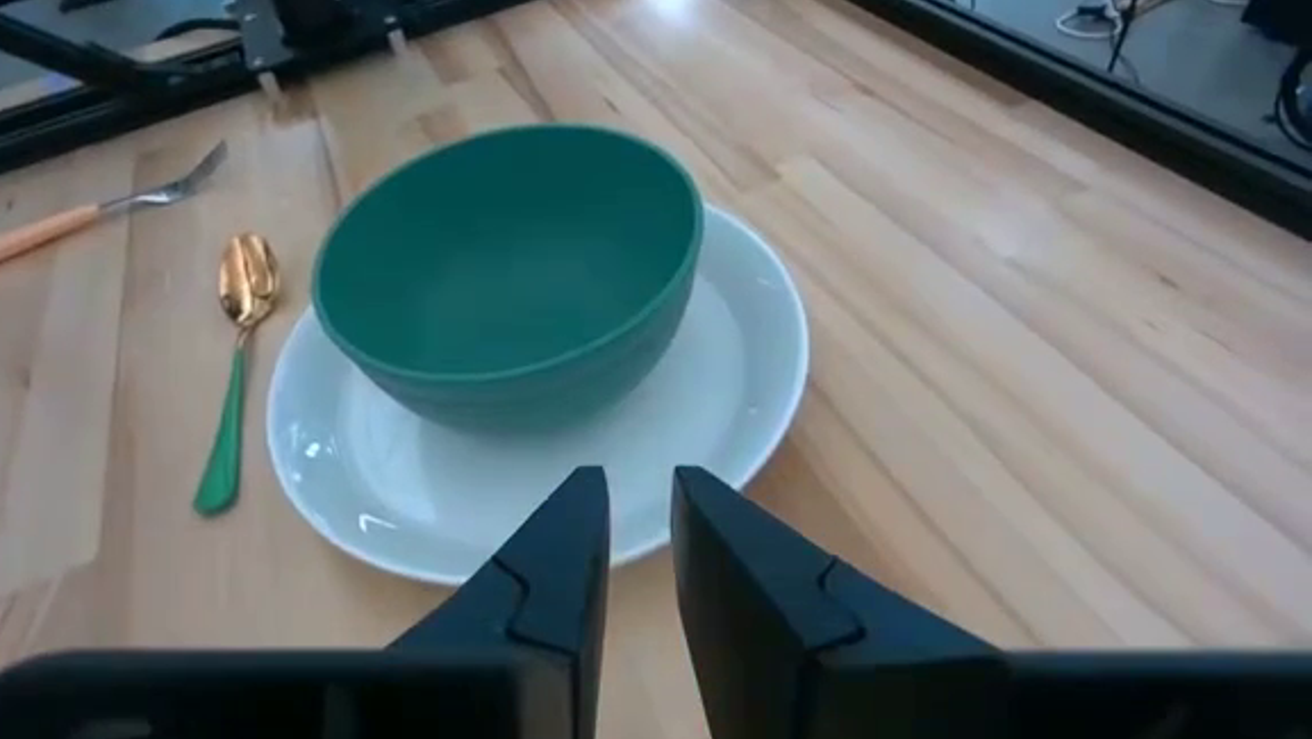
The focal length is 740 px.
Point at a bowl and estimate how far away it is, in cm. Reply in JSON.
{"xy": [505, 271], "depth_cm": 34.9}
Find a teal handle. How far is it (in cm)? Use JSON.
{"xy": [217, 490], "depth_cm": 31.5}
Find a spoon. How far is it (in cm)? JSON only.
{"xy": [248, 262], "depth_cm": 39.8}
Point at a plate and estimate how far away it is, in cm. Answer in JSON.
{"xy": [414, 490], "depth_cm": 29.5}
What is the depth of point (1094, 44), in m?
2.090
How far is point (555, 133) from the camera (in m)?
0.325
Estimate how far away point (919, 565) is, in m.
0.248
